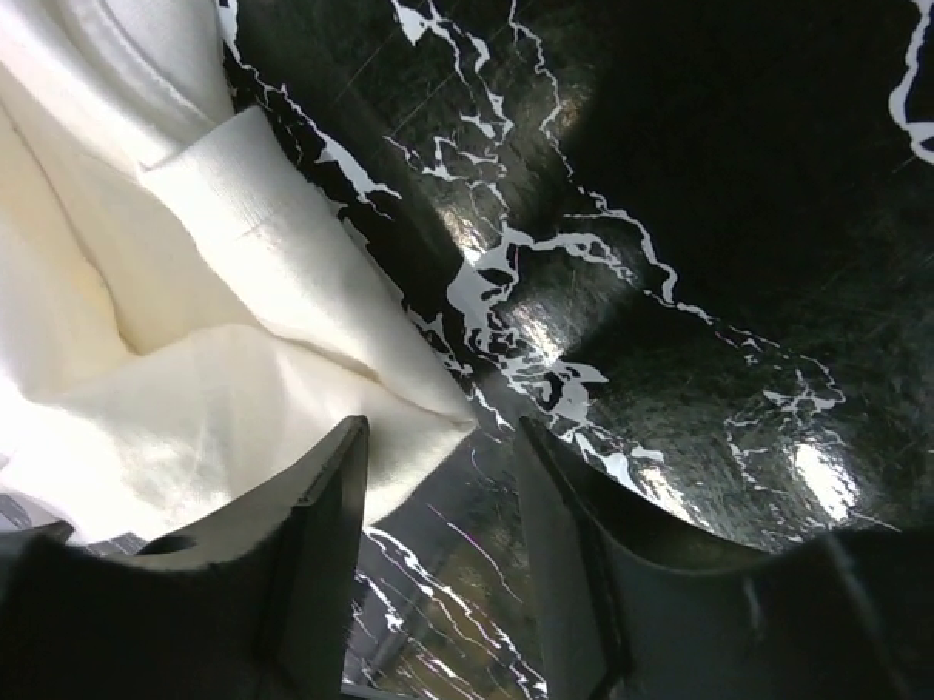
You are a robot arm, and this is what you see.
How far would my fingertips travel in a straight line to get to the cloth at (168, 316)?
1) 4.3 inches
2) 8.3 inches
1
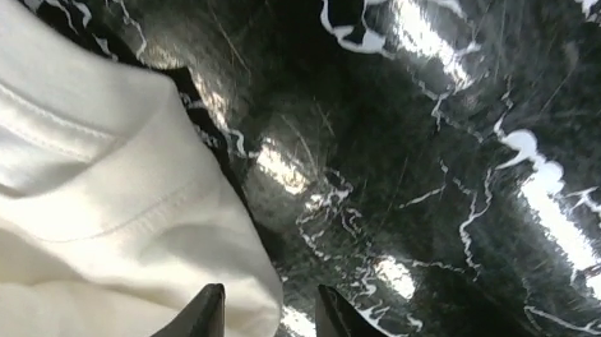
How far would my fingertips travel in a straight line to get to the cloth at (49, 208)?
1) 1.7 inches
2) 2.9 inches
2
